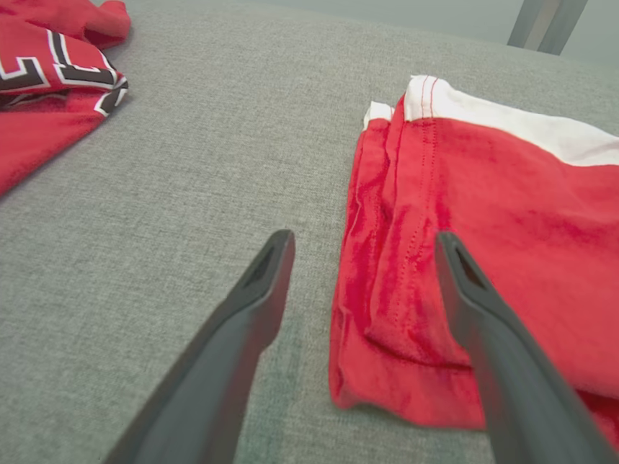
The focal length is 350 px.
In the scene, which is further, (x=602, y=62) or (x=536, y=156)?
(x=602, y=62)

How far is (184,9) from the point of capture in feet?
1.045

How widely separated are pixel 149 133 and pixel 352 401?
0.166m

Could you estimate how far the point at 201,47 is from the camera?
26.3 cm

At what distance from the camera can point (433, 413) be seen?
112 mm

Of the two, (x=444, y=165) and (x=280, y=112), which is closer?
(x=444, y=165)

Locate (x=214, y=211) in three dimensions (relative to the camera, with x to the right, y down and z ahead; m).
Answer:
(-0.042, -0.009, 0.162)

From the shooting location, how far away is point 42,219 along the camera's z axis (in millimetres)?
162

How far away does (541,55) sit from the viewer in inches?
11.84

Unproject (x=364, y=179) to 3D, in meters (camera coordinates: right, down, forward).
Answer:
(0.026, -0.024, 0.162)

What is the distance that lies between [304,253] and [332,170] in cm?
5.1

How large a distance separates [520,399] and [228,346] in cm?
5.5

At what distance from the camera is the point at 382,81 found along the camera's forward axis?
0.234m

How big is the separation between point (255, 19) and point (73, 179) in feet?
0.702

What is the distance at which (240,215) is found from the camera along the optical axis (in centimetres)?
16.0

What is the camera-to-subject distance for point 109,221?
0.160 m

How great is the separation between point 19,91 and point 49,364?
0.479 feet

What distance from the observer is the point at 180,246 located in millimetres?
152

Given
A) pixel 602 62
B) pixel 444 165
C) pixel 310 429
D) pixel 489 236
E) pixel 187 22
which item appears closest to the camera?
pixel 310 429

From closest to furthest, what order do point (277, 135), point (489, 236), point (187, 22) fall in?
point (489, 236)
point (277, 135)
point (187, 22)

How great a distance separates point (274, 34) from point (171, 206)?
7.57 inches

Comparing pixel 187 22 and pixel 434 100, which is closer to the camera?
pixel 434 100

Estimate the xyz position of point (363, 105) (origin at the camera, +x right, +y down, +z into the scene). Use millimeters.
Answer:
(34, -79, 214)
